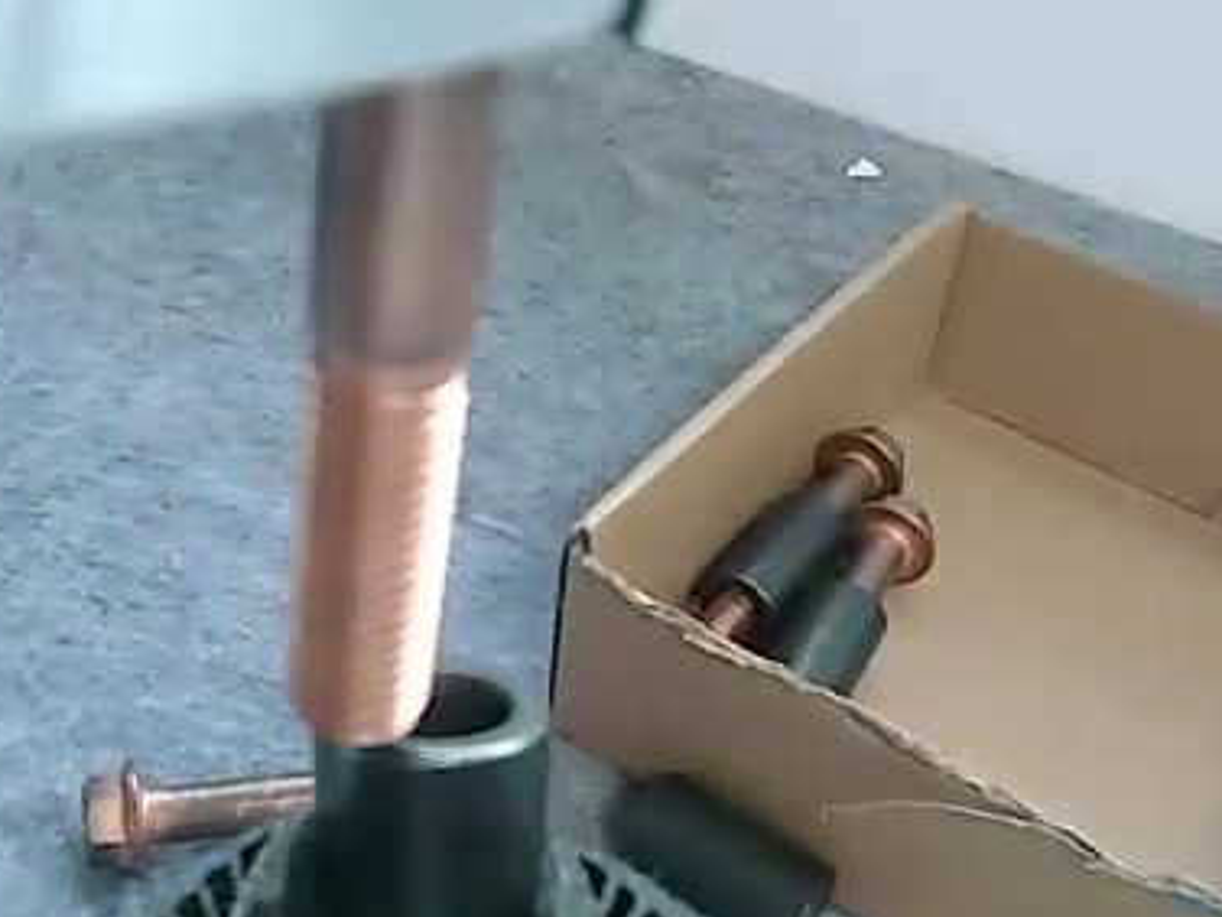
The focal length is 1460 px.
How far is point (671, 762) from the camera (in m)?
0.27
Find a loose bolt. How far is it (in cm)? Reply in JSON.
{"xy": [190, 804], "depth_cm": 25.8}
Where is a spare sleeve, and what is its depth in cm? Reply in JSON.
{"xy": [719, 860], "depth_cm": 25.5}
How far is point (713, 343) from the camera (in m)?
0.39
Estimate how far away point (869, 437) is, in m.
0.33
